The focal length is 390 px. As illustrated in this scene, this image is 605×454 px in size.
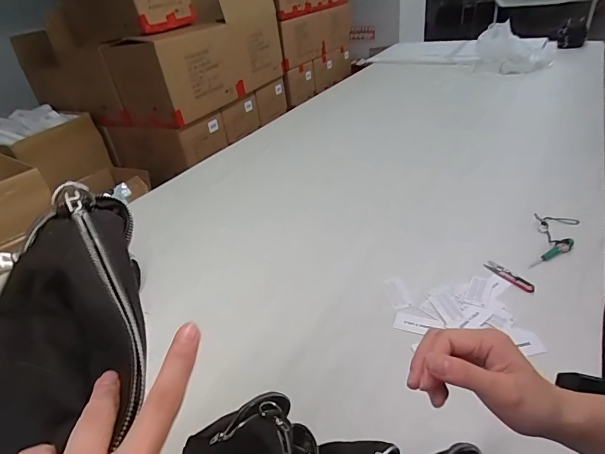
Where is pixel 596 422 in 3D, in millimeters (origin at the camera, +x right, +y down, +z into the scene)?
(223, 148, 295)

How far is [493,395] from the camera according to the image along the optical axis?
281 millimetres

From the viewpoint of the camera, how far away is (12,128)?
7.023 ft

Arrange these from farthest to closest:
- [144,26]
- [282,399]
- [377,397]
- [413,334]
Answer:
[144,26]
[413,334]
[377,397]
[282,399]

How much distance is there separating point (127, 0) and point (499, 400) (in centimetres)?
246.3

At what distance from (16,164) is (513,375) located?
2.102m

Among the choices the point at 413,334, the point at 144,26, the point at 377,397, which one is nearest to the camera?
the point at 377,397

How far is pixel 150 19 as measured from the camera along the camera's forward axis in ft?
6.938

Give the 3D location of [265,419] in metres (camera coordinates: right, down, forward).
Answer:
(-0.043, 0.223, 0.452)

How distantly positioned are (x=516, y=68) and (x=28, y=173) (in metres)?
2.632

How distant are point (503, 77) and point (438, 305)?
84.45 inches

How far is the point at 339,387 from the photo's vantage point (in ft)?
2.065

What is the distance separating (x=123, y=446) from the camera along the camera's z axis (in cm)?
17.4

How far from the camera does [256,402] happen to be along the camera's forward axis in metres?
0.467

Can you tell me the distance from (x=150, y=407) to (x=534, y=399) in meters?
0.264

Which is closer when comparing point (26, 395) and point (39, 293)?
point (39, 293)

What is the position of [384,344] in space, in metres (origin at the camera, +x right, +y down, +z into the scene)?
(0.144, 0.206, 0.682)

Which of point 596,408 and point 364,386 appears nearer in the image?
point 596,408

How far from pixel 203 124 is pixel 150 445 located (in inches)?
96.79

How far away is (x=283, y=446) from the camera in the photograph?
430mm

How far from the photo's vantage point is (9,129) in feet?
6.984

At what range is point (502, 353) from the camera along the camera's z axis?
30.2cm

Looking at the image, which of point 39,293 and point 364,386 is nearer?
point 39,293
